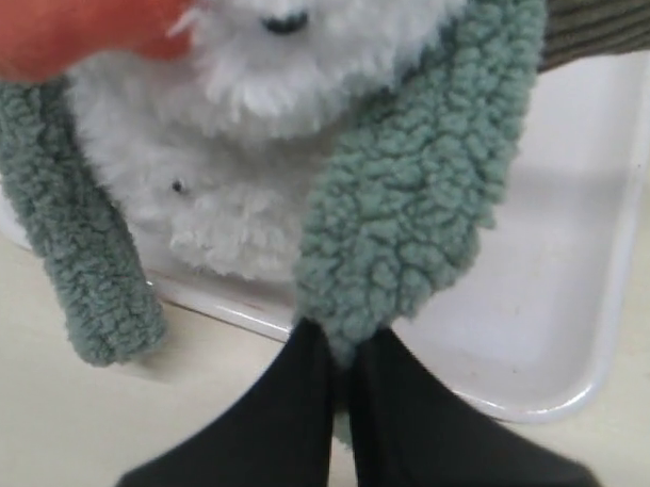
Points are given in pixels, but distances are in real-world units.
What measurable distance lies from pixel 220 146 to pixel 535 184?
145mm

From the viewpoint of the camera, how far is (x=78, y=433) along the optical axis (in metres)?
0.211

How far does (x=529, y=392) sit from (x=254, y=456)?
15.8 cm

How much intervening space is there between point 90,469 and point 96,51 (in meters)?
0.183

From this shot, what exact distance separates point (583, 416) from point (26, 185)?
0.196m

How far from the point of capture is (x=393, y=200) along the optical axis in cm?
9.7

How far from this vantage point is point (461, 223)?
9.9 cm

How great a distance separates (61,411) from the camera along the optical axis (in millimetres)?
214

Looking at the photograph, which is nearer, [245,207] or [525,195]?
[245,207]

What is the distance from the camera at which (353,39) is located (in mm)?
85

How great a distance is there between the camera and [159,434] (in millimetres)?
207

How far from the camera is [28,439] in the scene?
0.696 ft

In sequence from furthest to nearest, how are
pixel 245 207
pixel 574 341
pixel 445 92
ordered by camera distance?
1. pixel 574 341
2. pixel 245 207
3. pixel 445 92

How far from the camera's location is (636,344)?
198 mm

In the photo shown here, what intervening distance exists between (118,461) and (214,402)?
0.138 ft

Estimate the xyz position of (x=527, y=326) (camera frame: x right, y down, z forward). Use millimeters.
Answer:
(77, 31, 203)

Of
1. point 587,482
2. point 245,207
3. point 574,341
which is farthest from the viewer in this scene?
point 574,341

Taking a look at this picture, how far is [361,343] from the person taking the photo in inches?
3.85

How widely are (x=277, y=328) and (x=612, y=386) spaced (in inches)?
4.90

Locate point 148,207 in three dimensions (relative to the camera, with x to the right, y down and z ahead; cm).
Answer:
(-5.0, -1.0, 14.7)

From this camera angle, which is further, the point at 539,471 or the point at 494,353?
the point at 494,353

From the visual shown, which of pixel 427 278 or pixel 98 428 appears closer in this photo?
pixel 427 278

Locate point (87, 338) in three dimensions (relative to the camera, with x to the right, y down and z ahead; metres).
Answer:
(-0.076, 0.030, 0.170)
